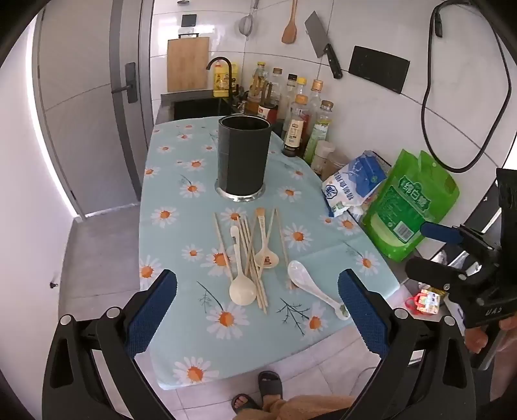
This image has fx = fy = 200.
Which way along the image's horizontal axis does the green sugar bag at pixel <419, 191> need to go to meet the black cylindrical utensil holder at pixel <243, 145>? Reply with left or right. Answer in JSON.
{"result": "left"}
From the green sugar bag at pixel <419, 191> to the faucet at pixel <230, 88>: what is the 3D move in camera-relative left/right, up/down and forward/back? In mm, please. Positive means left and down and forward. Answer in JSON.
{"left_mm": 489, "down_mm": -716, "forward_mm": 709}
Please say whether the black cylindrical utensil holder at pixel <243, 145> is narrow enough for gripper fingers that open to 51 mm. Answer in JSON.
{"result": false}
